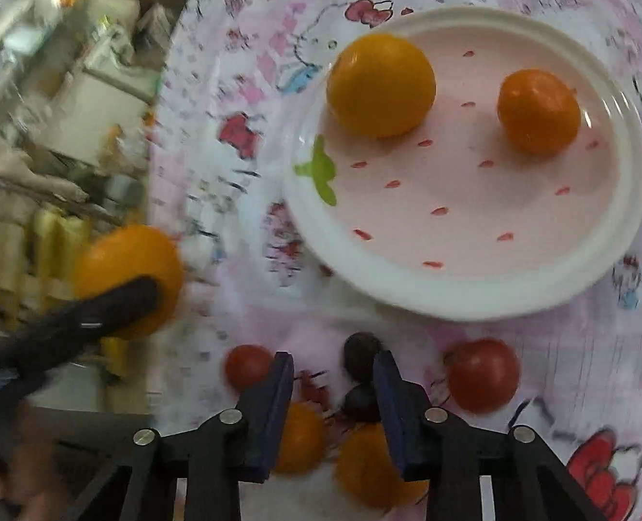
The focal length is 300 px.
Q: How far does the camera sit from the surface at x=148, y=442 (inches)? Just the number.
A: 2.4
Q: So how far is the surface at x=148, y=442 from the surface at x=234, y=365 (inches)? Just the number.
A: 3.7
Q: How do the surface at x=449, y=371 and the surface at x=404, y=151 compare, which is closer to the camera?
A: surface at x=449, y=371
Q: i need the depth for the surface at x=234, y=365
Give it in inches. Just the number.
A: 6.1
Q: Compare the depth of the surface at x=396, y=380 and the surface at x=188, y=276. Which is farther?
A: surface at x=188, y=276
Q: Distance of the surface at x=312, y=100 from the lens (inches)? Just the number.
A: 6.9
